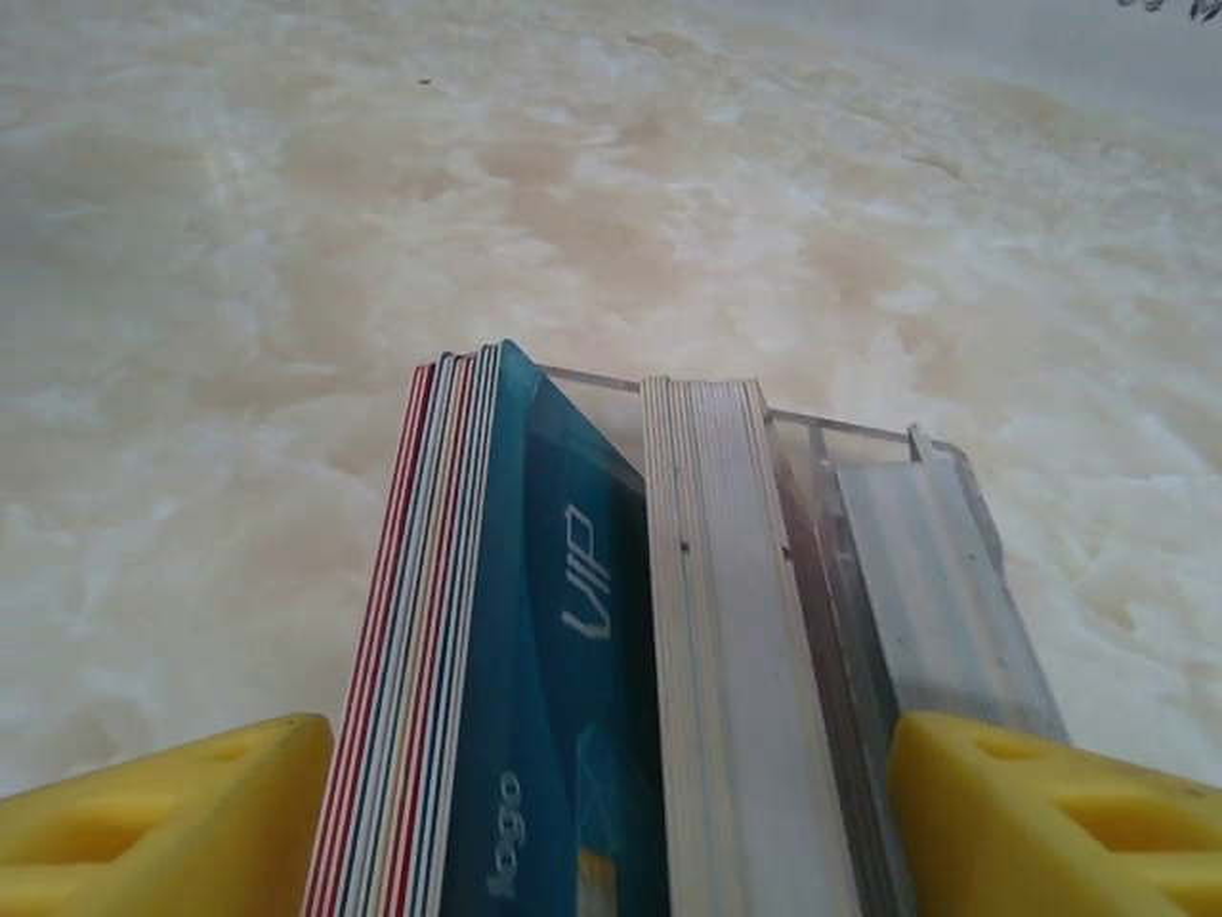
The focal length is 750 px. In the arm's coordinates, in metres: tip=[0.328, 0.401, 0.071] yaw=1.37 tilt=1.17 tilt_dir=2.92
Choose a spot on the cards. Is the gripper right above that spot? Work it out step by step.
Cards: pixel (571, 726)
Spot straight below the gripper: (613, 764)
Error right in the image ≈ -0.006 m
Error up in the image ≈ 0.003 m
Image right, in the arm's axes = (cos(yaw), sin(yaw)) = (cos(1.37), sin(1.37)) = (0.199, 0.980)
Image up, in the arm's axes = (-sin(yaw), cos(yaw)) = (-0.980, 0.199)
Move = error right * image right + error up * image up = -0.006 * (0.199, 0.980) + 0.003 * (-0.980, 0.199) = (-0.004, -0.005) m
Target = tip + move = (0.328, 0.401) + (-0.004, -0.005) = (0.324, 0.396) m
Length of the move = sqrt((-0.004)^2 + (-0.005)^2) = 0.006 m
Lined up (within 0.02 m)? 0.006 < 0.02, so yes
